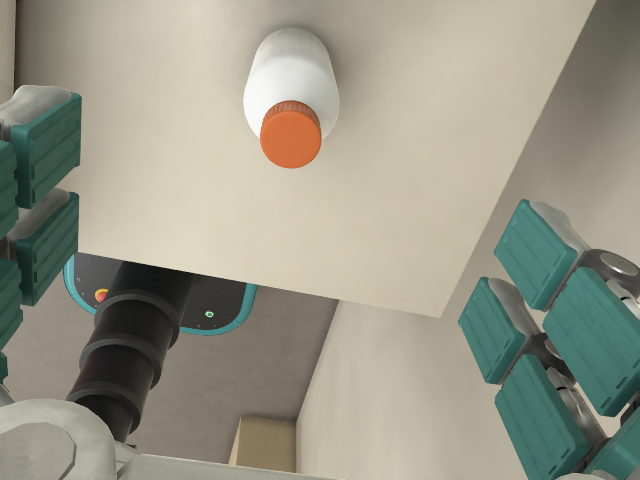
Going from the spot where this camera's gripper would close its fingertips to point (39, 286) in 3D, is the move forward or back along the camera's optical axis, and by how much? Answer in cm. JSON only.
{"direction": "back", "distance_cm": 2.3}

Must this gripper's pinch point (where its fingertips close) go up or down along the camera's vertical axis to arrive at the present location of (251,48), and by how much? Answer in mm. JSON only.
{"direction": "up", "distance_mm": 123}

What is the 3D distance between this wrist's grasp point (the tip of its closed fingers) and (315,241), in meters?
0.274

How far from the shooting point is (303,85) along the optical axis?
250 millimetres

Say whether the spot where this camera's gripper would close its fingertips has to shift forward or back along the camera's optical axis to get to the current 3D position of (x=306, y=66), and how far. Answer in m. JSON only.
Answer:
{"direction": "forward", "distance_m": 0.109}

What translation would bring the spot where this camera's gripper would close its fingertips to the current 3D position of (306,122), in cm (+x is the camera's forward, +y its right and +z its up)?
(7.7, 0.1, 4.7)

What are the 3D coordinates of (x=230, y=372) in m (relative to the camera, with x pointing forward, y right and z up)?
(1.702, -0.298, -0.442)

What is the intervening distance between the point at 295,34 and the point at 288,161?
0.386ft

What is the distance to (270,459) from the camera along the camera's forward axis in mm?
1692

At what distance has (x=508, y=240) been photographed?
149 millimetres

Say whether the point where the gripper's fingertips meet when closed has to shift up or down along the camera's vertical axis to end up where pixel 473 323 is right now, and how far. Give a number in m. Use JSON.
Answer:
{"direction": "down", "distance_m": 0.031}

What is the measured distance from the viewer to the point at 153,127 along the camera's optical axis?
0.367 meters

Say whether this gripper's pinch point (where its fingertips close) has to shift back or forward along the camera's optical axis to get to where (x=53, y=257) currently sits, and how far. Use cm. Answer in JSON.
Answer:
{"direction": "back", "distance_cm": 1.8}

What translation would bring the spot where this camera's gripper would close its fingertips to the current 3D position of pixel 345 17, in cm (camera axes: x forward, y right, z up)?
(18.5, 2.3, 14.0)

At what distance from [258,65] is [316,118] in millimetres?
57

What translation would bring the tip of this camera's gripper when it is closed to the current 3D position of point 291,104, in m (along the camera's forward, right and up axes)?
(0.081, -0.006, 0.056)

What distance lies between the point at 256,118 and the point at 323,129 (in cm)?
3.5

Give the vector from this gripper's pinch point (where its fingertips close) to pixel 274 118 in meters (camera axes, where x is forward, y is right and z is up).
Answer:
(0.075, -0.013, 0.048)

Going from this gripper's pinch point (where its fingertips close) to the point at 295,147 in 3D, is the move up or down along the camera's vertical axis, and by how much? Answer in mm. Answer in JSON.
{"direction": "up", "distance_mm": 37}

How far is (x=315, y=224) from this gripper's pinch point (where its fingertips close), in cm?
26.6
